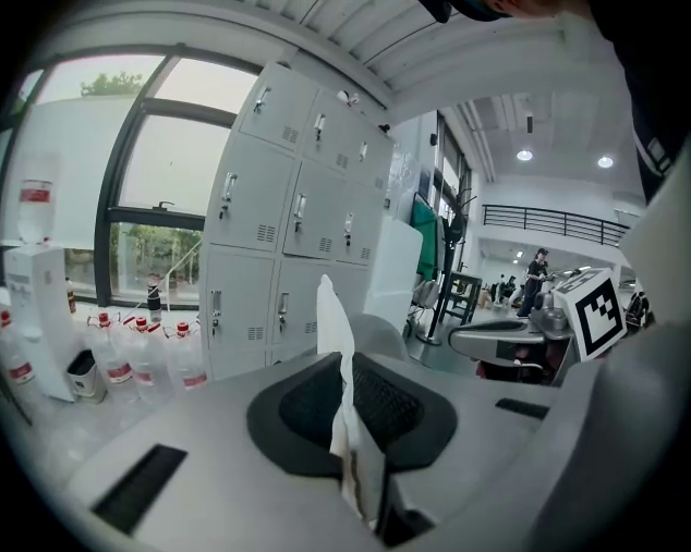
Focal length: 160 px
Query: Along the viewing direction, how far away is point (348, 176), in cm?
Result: Around 82.6 cm
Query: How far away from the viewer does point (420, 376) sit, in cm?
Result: Around 6.6 cm
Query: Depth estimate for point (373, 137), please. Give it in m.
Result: Around 0.862 m
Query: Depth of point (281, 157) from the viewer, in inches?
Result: Around 23.4 in
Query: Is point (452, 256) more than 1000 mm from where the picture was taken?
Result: Yes
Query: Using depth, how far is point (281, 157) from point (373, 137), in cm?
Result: Around 64.5 cm
